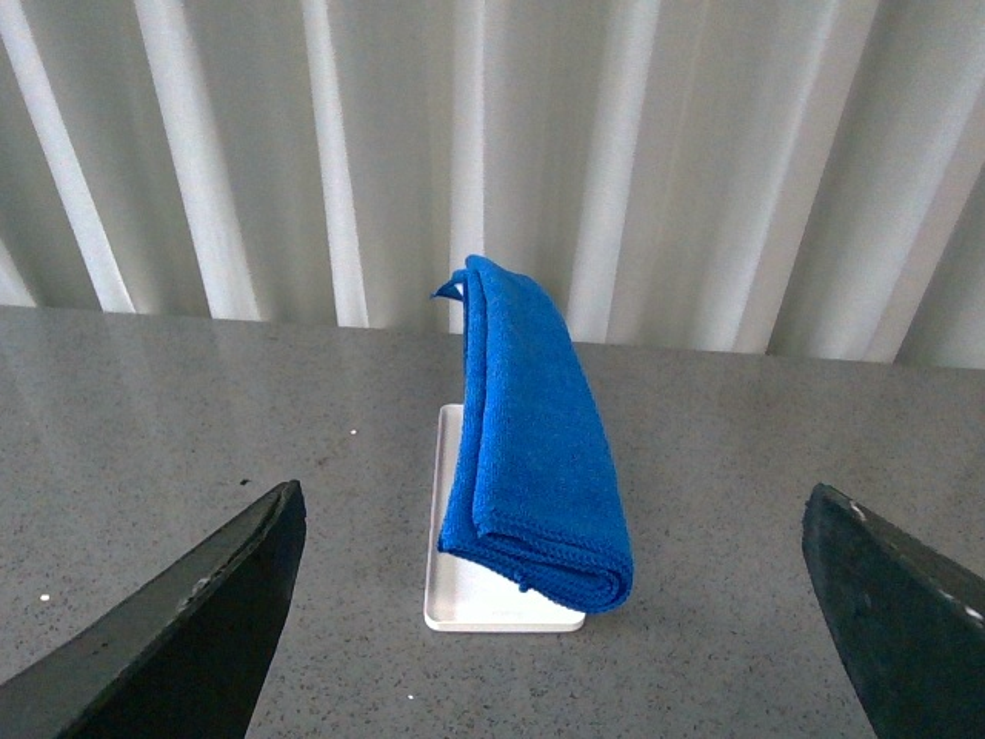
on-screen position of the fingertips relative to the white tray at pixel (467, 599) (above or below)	above
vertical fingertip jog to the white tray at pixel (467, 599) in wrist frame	10.6 in down
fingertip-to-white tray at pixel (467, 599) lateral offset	1.0 in left
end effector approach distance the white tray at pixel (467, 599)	8.2 in
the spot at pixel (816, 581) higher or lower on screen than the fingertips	lower
